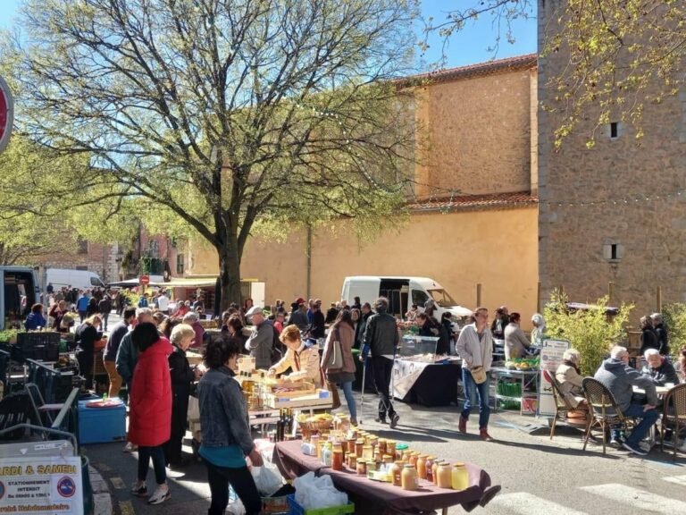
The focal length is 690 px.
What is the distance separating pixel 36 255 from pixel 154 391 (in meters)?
42.8

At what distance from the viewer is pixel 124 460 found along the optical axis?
7570 mm

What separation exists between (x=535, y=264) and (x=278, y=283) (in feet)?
40.9

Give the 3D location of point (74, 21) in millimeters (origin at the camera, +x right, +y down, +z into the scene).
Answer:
(-6139, -5383, 15766)

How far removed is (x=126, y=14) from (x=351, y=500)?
47.5 ft

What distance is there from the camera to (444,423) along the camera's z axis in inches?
386

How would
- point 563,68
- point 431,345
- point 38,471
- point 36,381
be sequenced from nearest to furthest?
point 38,471, point 36,381, point 431,345, point 563,68

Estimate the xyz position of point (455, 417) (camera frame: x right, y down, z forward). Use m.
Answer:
(1.69, 2.38, 10.28)

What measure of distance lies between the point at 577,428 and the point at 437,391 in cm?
254

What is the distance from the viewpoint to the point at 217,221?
1788cm

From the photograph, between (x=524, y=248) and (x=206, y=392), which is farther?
(x=524, y=248)

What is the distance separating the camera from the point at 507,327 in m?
12.2

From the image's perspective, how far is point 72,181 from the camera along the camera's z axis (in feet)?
52.5

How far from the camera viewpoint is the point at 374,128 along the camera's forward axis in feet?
55.1

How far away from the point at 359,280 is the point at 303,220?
605 cm

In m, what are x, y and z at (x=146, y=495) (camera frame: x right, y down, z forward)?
(-1.74, 2.11, 6.11)

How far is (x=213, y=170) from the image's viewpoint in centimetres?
1599

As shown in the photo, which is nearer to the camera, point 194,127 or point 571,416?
point 571,416

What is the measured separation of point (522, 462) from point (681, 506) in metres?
1.82

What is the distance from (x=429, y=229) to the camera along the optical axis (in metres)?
27.7

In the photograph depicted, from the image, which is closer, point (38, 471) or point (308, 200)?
point (38, 471)

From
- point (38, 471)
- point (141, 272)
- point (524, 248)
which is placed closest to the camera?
point (38, 471)

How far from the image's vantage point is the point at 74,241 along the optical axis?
45594 mm
